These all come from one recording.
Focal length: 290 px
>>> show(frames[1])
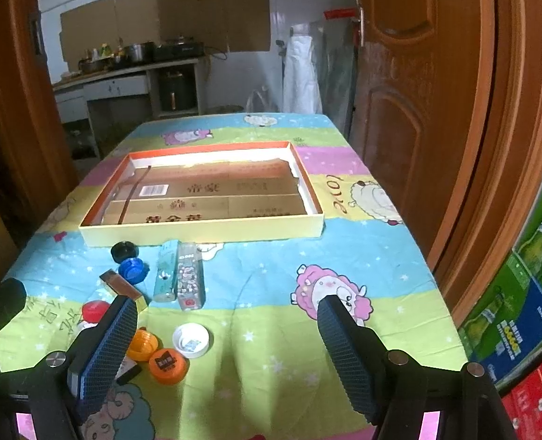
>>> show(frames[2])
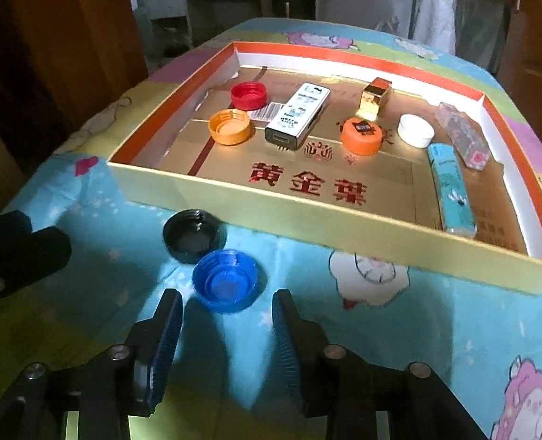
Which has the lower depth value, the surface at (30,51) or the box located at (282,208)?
box located at (282,208)
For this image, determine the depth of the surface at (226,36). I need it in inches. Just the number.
16.6
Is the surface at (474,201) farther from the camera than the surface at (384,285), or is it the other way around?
surface at (474,201)
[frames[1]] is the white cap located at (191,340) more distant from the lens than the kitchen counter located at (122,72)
no
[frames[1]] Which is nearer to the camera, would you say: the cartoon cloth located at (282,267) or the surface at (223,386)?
surface at (223,386)
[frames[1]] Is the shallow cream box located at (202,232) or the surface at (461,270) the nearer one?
shallow cream box located at (202,232)
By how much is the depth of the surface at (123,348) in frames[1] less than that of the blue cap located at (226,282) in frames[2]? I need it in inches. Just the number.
1.9
